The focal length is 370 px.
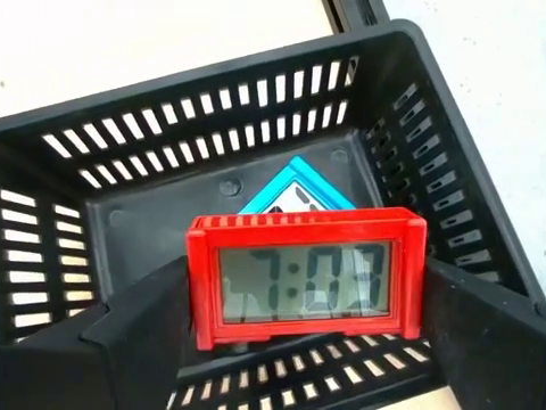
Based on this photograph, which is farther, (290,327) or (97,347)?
(290,327)

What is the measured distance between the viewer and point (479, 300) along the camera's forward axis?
3.03 inches

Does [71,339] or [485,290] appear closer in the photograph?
[71,339]

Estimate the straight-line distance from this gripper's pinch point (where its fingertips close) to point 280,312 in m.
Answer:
0.017

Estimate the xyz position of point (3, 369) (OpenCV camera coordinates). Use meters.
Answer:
(-0.029, 0.018, 0.038)

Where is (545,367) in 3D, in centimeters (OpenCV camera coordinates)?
(4.5, 2.7, 6.1)

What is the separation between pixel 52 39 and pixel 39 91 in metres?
0.026

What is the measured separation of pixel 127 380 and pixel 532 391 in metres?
0.071

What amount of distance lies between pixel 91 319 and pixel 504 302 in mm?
80

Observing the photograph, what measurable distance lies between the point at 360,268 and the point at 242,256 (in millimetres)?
30

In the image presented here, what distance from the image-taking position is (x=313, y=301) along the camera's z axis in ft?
0.312

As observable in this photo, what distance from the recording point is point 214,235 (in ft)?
0.302

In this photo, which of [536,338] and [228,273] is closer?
[536,338]

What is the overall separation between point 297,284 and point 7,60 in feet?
0.509

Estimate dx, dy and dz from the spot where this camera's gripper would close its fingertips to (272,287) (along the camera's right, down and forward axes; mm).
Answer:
(-9, 2, -15)

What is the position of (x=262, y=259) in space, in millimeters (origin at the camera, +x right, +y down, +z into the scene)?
(-3, 14, 93)

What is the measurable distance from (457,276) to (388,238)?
0.72 inches

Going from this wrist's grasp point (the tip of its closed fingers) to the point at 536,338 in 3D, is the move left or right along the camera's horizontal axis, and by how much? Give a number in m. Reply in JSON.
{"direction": "right", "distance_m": 0.036}

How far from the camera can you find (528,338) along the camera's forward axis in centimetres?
6.4

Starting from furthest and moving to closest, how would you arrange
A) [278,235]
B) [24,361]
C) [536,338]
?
[278,235]
[536,338]
[24,361]

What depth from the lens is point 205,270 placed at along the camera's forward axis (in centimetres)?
9.1

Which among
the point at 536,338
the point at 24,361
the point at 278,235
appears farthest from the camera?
the point at 278,235

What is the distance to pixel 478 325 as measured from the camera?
0.077m

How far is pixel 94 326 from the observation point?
6.3 centimetres

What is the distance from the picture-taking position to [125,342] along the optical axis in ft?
0.209

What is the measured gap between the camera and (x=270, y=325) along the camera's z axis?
95mm
